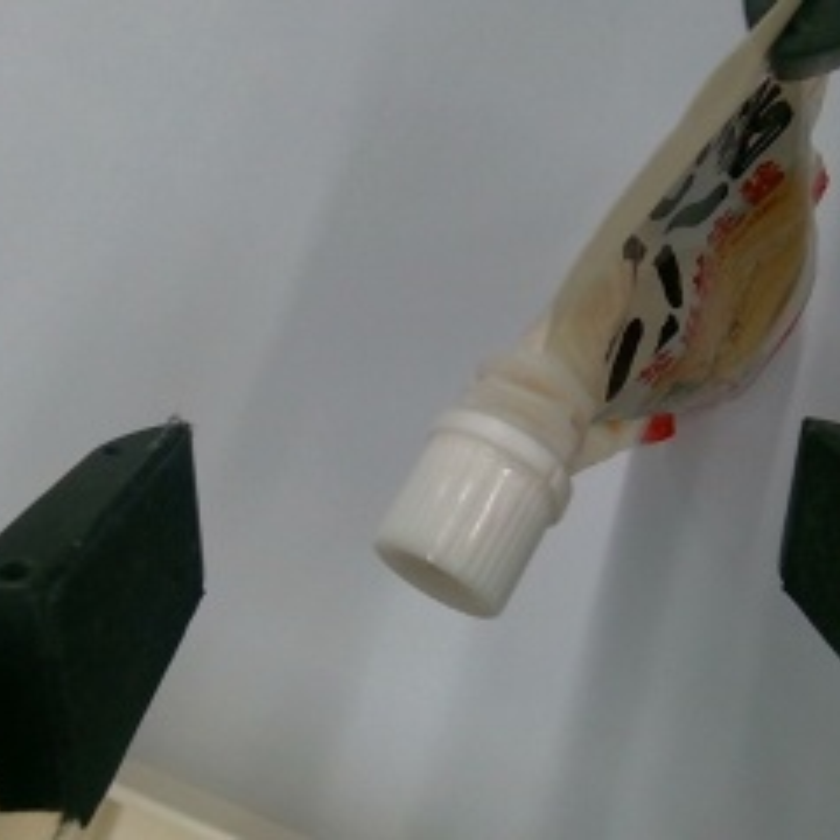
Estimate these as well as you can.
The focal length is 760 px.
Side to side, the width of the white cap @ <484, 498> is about 1.6 centimeters.
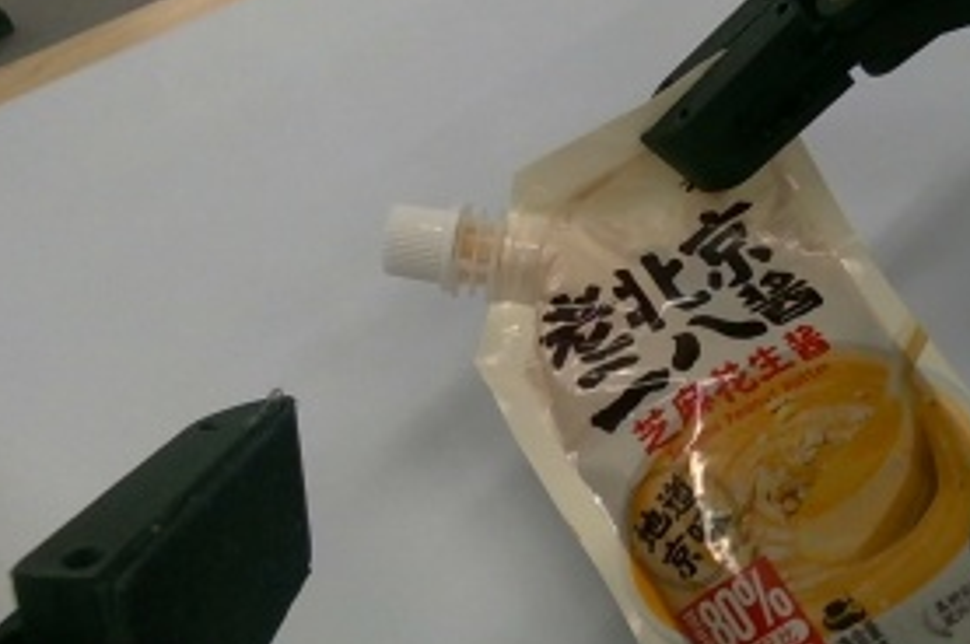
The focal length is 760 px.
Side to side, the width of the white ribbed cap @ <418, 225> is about 1.6 centimeters.
